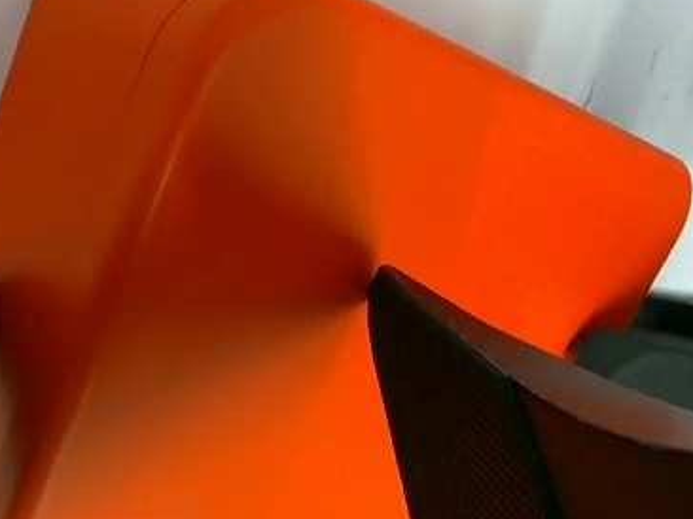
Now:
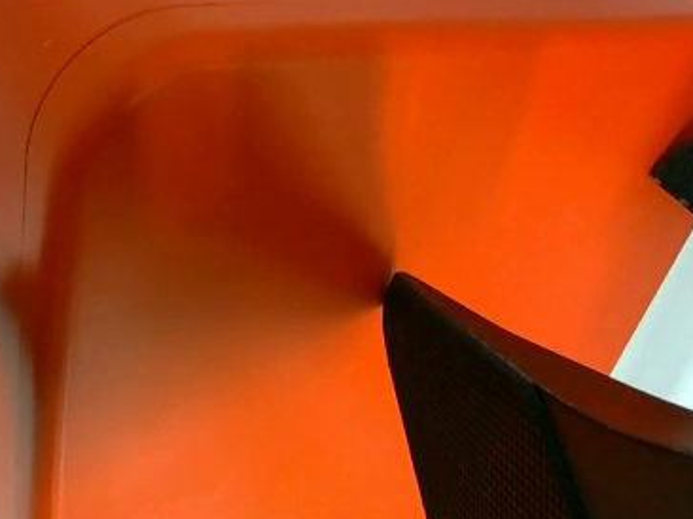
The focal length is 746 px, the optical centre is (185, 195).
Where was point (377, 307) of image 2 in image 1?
moved
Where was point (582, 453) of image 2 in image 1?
on the gripper
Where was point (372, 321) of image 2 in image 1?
moved
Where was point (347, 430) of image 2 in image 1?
out of view
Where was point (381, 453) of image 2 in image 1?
out of view
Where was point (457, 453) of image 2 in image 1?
on the gripper
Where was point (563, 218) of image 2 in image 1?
hidden
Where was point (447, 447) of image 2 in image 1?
on the gripper
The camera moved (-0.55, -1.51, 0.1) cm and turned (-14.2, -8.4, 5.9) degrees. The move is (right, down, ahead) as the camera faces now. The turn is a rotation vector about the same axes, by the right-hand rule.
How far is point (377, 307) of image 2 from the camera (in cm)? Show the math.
Match in image 1: it moved, so can't triangulate
Depth by eye ≈ 14.5 cm
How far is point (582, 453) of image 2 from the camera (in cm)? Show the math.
Match in image 1: it moves with the camera, so can't triangulate
Depth by eye ≈ 7.5 cm
